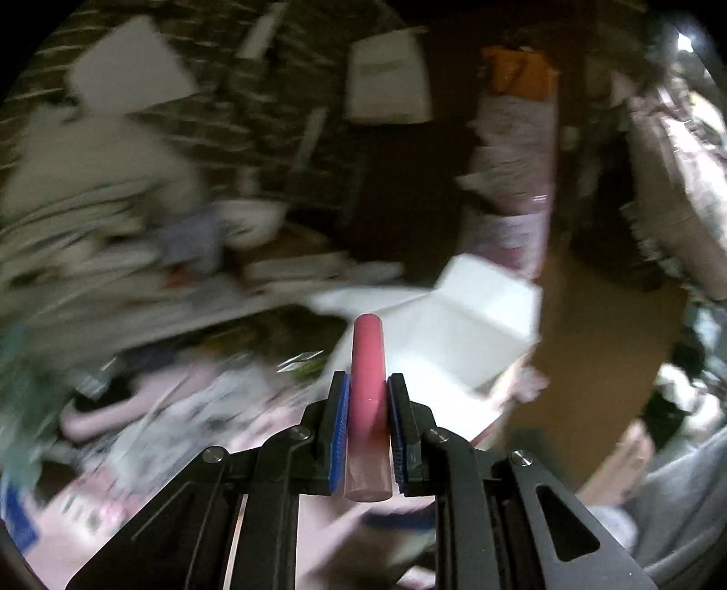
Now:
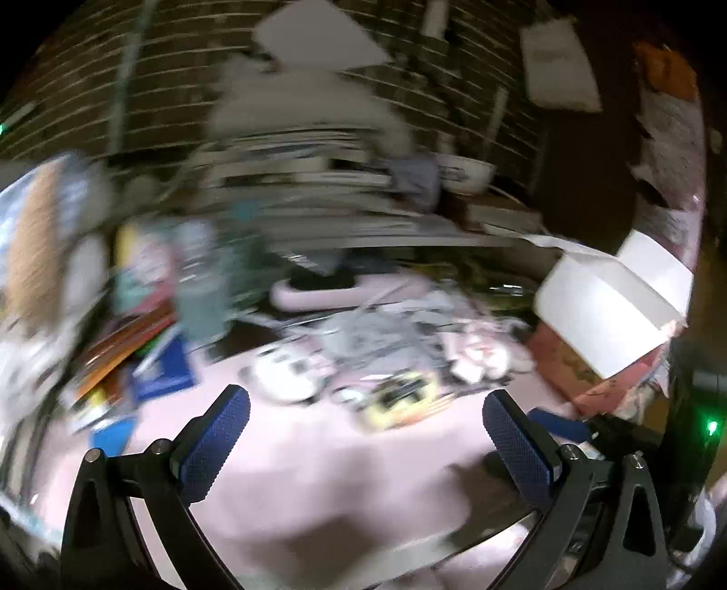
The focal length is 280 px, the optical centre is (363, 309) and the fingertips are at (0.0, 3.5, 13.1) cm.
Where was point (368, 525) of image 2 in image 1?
out of view
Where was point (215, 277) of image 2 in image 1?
[10, 425]
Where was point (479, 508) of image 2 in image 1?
out of view
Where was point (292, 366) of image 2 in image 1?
[88, 522]
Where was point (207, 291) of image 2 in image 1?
[7, 446]
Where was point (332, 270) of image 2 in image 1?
[111, 379]
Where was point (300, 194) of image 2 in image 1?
[69, 293]
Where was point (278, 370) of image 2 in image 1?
[78, 530]
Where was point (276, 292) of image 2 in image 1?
[64, 421]
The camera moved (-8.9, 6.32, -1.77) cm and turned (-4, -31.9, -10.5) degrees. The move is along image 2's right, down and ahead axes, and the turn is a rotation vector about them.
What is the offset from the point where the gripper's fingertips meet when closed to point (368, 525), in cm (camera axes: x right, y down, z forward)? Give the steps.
In image 1: out of view, so can't triangulate
Estimated depth ≈ 12.7 cm
Right of the camera ≈ 0.3 cm
Down from the camera ≈ 12.6 cm
From the fingertips = (right, down, depth) − fingertips = (0.3, 12.6, 12.7) − (0.0, 3.5, 13.1) = (0.3, 9.1, -0.4) cm
Between the fingers? no
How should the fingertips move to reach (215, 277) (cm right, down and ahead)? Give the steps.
In image 1: (10, 425)
Lens distortion: too large to triangulate
Estimated depth ≈ 20.5 cm
Right of the camera ≈ -12.0 cm
Down from the camera ≈ -2.7 cm
From the fingertips = (right, down, depth) − fingertips = (-12.0, -2.7, 20.5) − (0.0, 3.5, 13.1) = (-12.0, -6.2, 7.4) cm
Between the fingers? no
